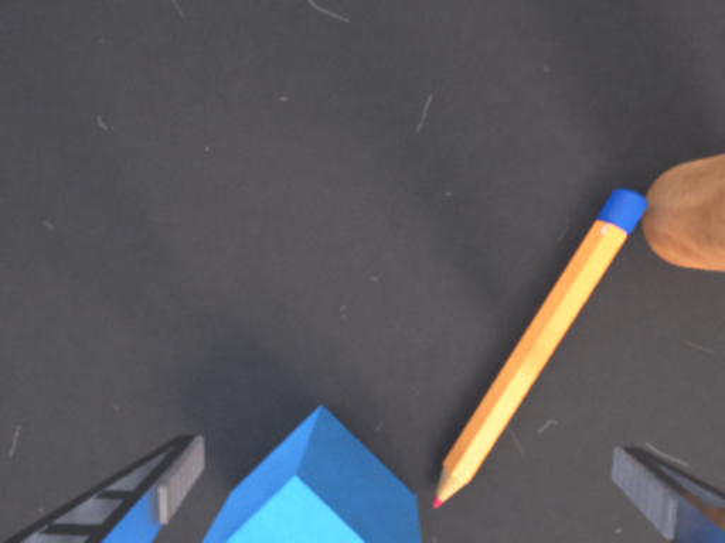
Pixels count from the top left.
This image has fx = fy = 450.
<question>Depth estimate for the pencil at (541, 338), please. [cm] No need to be exact. Number only.</question>
<answer>13</answer>
<question>What's the 3D distance the surface at (257, 98) to the block at (319, 494) in cm? No need to be exact. Number only.</question>
<answer>11</answer>
<question>Is the distance from the camera to the block at (319, 494) smaller than the distance from the camera to the surface at (370, 153)?</question>
<answer>yes</answer>
<question>what is distance of the surface at (210, 201) to the camera
[cm] No need to be exact. Number only.</question>
<answer>14</answer>
<question>Tell me the distance between the camera and the surface at (257, 98). [cm] No need to be exact. Number only.</question>
<answer>14</answer>
<question>Find the depth of the surface at (558, 273). [cm] No need to be exact. Number only.</question>
<answer>14</answer>
<question>Camera distance of the surface at (303, 188) in cm? No need to be exact. Number only.</question>
<answer>14</answer>
<question>how far apart the pencil at (541, 338) and the surface at (210, 201)
[cm] No need to be exact. Number only.</question>
<answer>11</answer>
